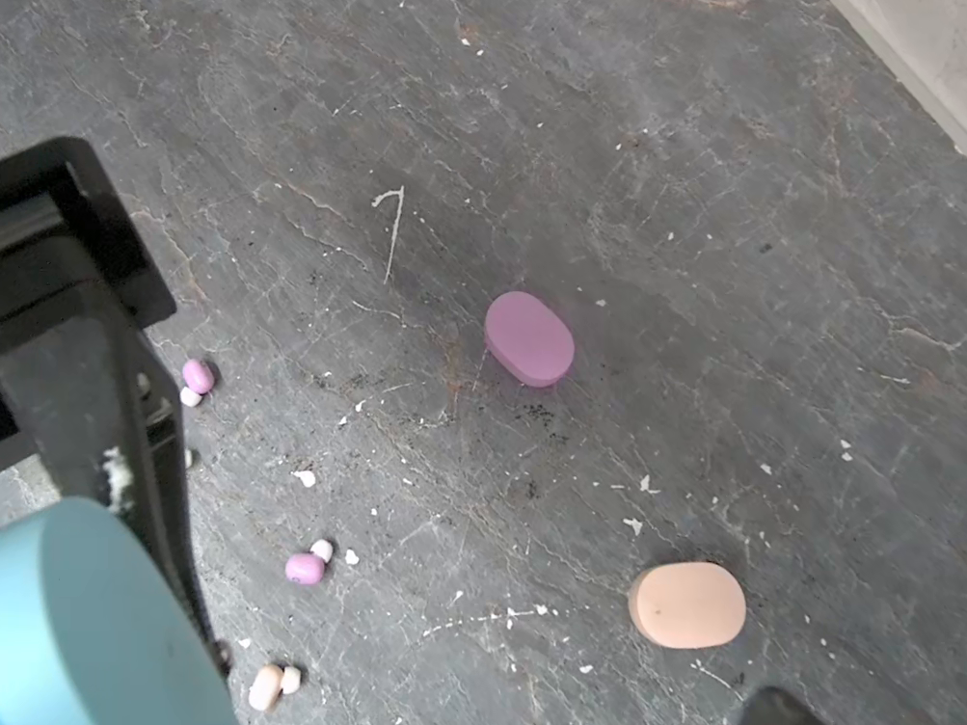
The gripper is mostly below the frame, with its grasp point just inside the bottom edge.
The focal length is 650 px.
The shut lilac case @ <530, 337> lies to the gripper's right.
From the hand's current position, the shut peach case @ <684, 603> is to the right.
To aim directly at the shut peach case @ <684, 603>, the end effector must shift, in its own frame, down.
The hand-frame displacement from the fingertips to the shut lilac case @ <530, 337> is 5.4 cm to the right, 8.3 cm down and 29.2 cm forward.
